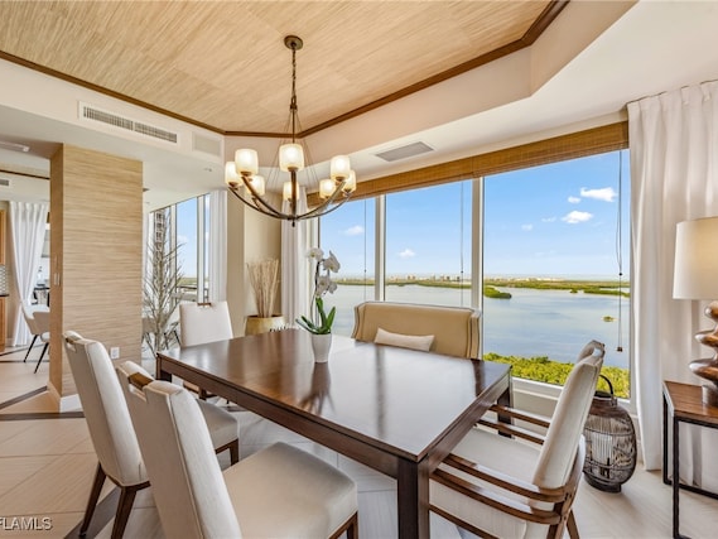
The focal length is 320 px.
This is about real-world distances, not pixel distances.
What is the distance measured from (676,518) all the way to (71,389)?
440 centimetres

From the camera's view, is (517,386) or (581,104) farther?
(517,386)

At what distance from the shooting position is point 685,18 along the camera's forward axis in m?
1.39

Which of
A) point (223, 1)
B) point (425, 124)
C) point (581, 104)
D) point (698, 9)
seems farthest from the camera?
point (425, 124)

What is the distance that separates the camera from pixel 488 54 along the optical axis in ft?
7.28

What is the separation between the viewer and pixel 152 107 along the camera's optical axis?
2988mm

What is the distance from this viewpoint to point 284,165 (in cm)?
201

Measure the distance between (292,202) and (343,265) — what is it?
207 cm

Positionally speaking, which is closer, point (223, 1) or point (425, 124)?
point (223, 1)

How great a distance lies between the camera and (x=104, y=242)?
3249mm

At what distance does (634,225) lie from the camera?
212 centimetres

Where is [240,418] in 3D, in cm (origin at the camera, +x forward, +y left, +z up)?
(283, 101, -128)

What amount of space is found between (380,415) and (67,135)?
343 cm

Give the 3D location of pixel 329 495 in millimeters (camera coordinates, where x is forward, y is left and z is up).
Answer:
(1156, 100, -801)

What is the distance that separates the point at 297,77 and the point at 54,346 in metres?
3.30

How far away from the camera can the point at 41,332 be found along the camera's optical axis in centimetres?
414

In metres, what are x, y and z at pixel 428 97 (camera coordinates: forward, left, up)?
(2.59, -0.56, 1.38)

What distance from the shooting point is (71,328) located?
9.88ft

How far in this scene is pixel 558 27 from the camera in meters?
1.79

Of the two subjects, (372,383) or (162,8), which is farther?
(162,8)

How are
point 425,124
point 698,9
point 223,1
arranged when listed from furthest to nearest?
point 425,124
point 223,1
point 698,9

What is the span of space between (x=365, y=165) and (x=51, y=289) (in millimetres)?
3298

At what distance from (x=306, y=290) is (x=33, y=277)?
489 cm
